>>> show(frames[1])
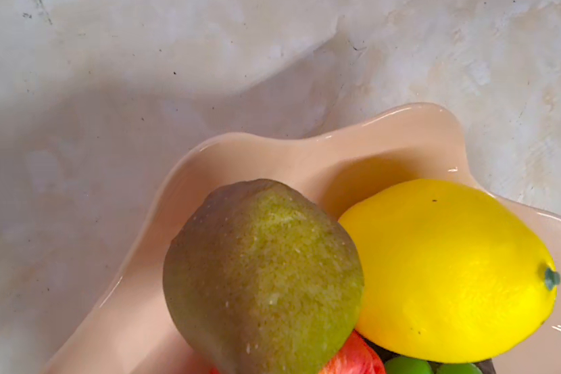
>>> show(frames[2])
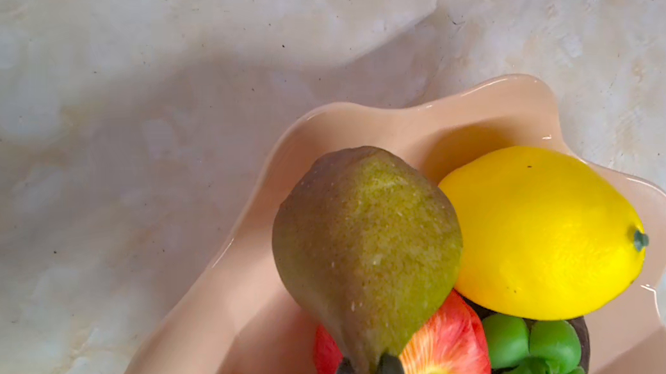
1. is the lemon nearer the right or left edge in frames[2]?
right
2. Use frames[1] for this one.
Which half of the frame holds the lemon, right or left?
right
